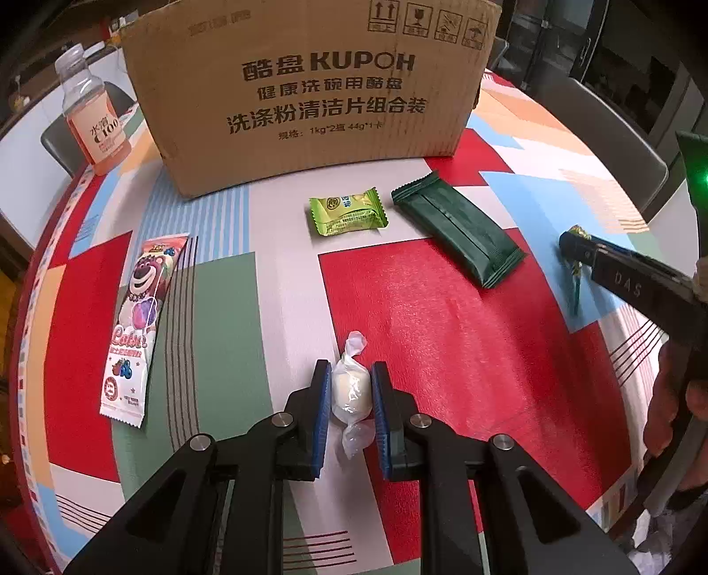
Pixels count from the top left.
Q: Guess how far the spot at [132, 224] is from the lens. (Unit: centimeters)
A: Approximately 16.7 centimeters
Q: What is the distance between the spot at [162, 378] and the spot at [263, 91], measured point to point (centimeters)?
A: Approximately 17.3 centimeters
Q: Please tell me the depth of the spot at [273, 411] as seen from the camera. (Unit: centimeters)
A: Approximately 11.8 centimeters
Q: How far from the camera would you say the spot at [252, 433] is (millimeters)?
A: Approximately 72 millimeters
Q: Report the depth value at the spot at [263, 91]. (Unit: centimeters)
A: Approximately 11.8 centimeters
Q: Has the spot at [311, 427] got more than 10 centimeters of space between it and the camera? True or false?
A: False
